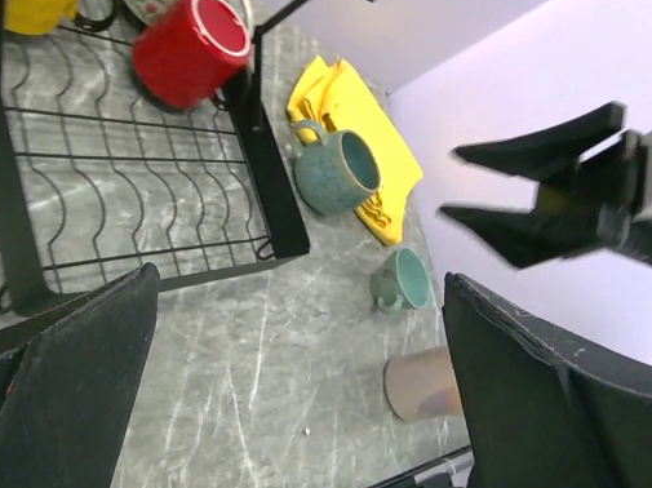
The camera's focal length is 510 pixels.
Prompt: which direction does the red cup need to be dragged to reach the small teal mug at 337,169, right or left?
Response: right

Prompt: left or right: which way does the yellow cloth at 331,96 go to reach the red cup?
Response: left

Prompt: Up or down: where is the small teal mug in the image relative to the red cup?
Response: down

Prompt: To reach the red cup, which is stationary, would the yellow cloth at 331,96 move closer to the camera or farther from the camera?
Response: closer

